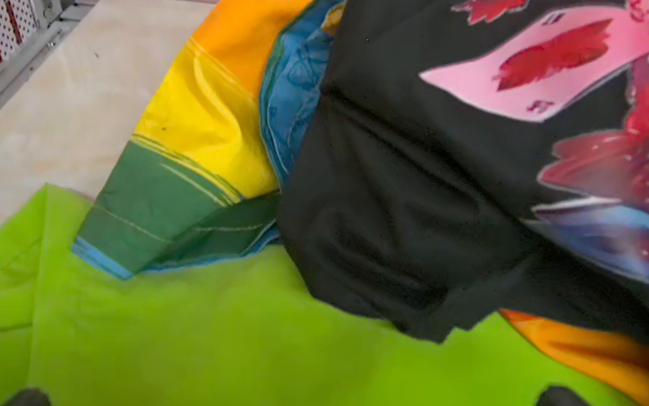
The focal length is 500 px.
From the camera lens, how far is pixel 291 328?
212mm

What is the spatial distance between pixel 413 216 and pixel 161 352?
4.46 inches

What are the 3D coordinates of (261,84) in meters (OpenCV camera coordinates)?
(-0.032, -0.057, 0.251)

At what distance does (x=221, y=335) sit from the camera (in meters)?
0.210

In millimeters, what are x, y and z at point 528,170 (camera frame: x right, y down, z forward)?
(56, -9, 143)

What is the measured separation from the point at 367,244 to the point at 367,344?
4.1 centimetres

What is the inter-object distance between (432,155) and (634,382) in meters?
0.105

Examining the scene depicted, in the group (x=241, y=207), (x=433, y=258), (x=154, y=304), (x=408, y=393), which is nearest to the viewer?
(x=433, y=258)

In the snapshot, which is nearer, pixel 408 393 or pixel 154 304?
pixel 408 393

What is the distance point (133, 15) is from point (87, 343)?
0.305 m

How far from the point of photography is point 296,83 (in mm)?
253

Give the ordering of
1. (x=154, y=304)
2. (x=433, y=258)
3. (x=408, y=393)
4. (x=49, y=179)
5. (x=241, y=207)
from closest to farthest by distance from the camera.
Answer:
(x=433, y=258), (x=408, y=393), (x=154, y=304), (x=241, y=207), (x=49, y=179)

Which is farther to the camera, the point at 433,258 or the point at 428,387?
the point at 428,387

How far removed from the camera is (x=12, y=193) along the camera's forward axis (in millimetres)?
277

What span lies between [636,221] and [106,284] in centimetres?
20.3

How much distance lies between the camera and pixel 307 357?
20.3 centimetres

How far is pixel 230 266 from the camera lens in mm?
237

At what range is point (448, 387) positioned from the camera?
196mm

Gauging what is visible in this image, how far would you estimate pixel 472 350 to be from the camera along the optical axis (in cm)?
20.2

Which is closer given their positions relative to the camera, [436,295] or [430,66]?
[430,66]

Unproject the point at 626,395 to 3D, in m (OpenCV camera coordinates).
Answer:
(0.105, 0.062, 0.193)

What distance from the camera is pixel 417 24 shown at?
16.5 cm

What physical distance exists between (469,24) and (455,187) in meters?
0.050
